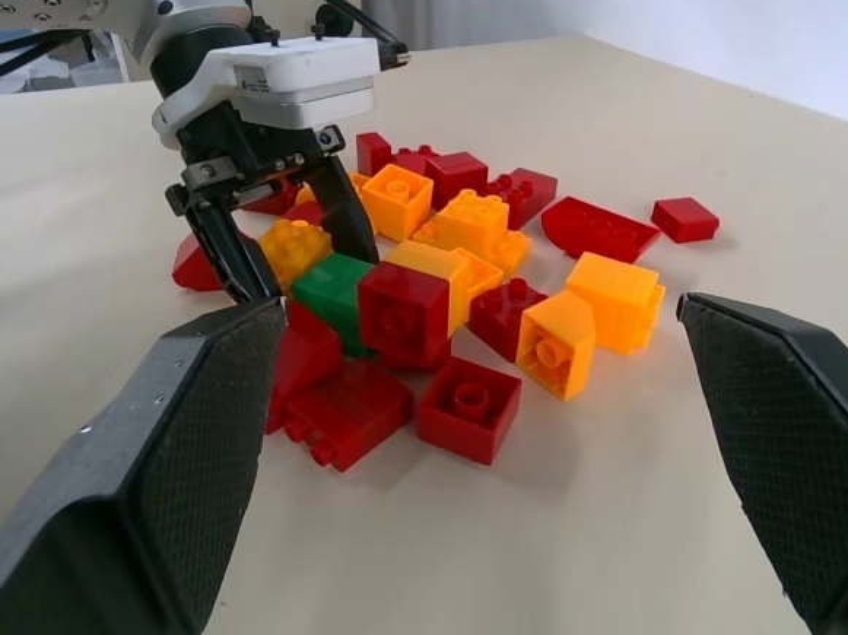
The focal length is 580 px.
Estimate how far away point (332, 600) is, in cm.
17.2
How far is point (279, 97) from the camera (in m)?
0.193
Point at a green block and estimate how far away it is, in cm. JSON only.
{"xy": [326, 288], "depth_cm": 24.6}
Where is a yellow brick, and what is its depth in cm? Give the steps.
Position in the image: (623, 292)
Edges: (571, 291), (656, 318)
Size in pixels = √((656 − 571)² + (318 − 291)²) = 89 px
Physical size ≈ 4.1 cm
Depth = focal length × physical size ÷ size in pixels = 580 × 4.1 ÷ 89 = 26.7 cm
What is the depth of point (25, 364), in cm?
24.5
